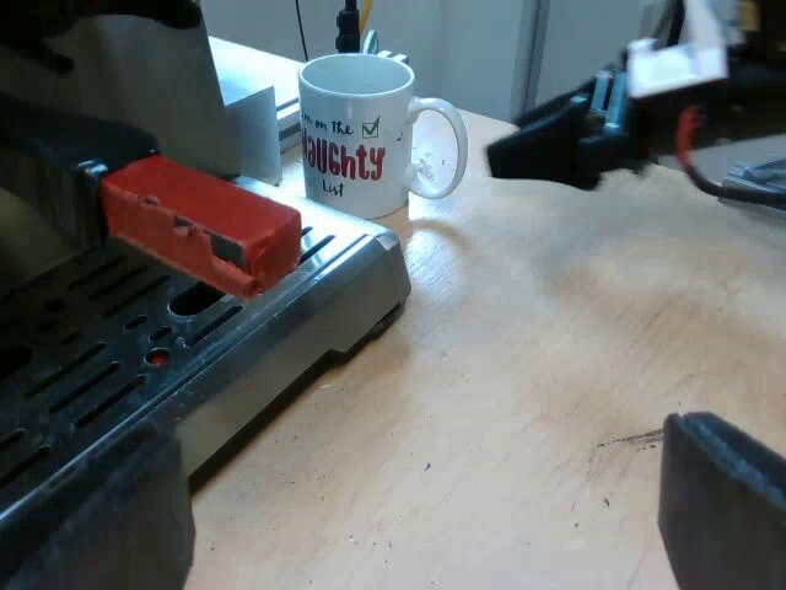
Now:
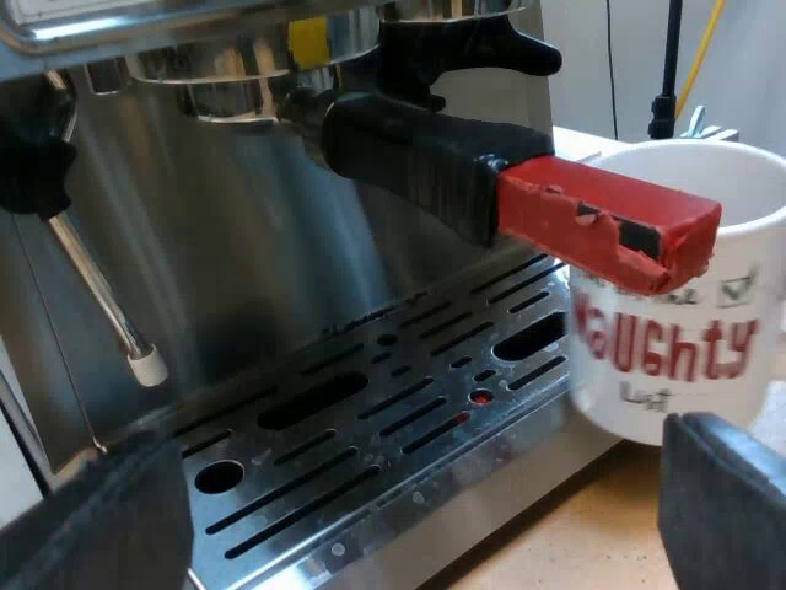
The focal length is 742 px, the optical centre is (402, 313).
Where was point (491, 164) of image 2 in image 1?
[90, 171]
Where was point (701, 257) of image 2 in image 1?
[288, 257]
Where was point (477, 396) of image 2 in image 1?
[153, 356]
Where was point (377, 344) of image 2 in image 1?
[42, 312]
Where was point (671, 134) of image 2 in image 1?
[357, 48]
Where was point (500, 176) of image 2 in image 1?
[101, 183]
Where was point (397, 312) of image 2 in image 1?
[62, 274]
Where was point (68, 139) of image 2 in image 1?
out of view
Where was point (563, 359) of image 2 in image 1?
[239, 308]
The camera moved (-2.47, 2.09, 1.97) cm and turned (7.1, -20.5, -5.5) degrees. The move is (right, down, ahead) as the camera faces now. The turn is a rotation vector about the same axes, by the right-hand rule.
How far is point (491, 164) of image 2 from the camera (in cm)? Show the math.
Same point in image 1: (90, 171)
Lens distortion: small
With the camera's turn undone = (90, 171) rotated by (-7.1, 20.5, 5.5) degrees = (384, 258)
Parallax in x = 384 − 491 = -107 px
Pixels from centre = 384 − 402 = -18 px
Depth = (focal length × move right − pixels from centre × move ahead) / parallax = (742 × (-2.47) − (-18) × 1.97) / (-107) = (-1832.74 − (-35.46)) / (-107) = -1797.28 / (-107) = 16.8 cm
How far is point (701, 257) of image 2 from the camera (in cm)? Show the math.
Same point in image 1: (288, 257)
Lens distortion: small
With the camera's turn undone = (288, 257) rotated by (-7.1, 20.5, 5.5) degrees = (558, 352)
Parallax in x = 558 − 701 = -143 px
Pixels from centre = 558 − 402 = 156 px
Depth = (focal length × move right − pixels from centre × move ahead) / parallax = (742 × (-2.47) − 156 × 1.97) / (-143) = (-1832.74 − 307.32) / (-143) = -2140.06 / (-143) = 15.0 cm
